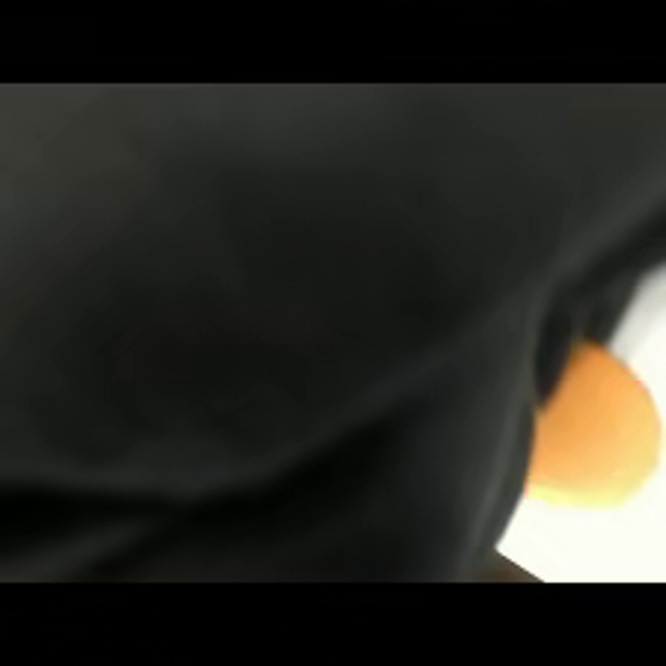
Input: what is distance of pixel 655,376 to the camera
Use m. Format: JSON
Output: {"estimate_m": 0.138}
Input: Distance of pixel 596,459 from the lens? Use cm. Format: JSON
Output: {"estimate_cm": 13.5}
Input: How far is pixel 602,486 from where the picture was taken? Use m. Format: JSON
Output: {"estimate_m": 0.136}
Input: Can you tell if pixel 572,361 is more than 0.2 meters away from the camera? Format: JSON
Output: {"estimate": false}
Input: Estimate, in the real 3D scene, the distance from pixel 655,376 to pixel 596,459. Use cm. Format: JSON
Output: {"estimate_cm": 2.1}
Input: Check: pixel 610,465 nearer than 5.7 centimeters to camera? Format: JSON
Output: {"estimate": false}
